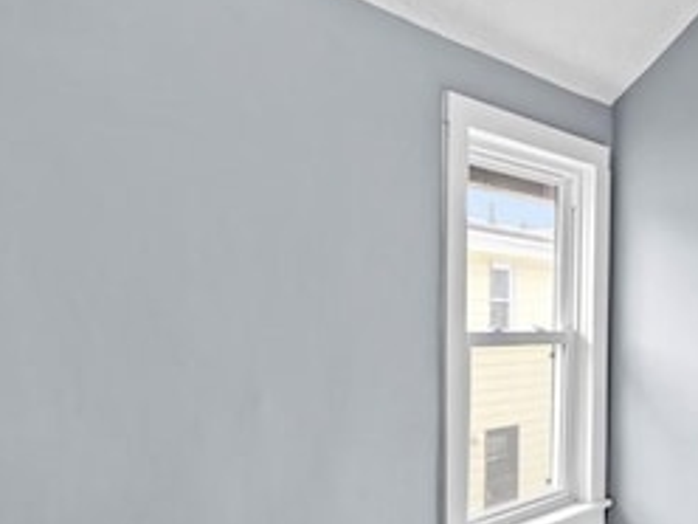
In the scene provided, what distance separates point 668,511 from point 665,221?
1.14m

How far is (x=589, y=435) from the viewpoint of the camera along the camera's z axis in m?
2.86

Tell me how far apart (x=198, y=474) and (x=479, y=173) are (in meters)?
1.42

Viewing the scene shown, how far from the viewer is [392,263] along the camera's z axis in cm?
225

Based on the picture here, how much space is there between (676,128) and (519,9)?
2.66 ft

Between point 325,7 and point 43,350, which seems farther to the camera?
point 325,7

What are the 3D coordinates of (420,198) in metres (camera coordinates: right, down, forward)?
(0.23, -0.19, 2.33)

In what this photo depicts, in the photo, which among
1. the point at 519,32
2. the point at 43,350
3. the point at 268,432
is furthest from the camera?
the point at 519,32

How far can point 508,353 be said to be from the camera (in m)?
2.76

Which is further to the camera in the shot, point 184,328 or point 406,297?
point 406,297

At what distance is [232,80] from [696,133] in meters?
1.71

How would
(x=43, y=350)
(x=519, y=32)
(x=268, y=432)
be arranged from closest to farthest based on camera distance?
(x=43, y=350) < (x=268, y=432) < (x=519, y=32)

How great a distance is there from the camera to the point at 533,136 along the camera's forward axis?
104 inches

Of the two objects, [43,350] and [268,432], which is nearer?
[43,350]

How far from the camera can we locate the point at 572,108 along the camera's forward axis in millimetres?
2838

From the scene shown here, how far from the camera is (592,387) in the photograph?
113 inches

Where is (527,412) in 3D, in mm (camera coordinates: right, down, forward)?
(686, 578, 2833)

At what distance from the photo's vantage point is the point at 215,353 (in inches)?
75.0

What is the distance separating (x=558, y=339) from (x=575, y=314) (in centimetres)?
15

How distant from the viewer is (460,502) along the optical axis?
2.34m

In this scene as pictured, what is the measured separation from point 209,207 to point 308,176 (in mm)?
291

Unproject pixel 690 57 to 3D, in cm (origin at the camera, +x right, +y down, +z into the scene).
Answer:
(129, -78, 274)

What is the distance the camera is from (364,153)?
2.21 metres
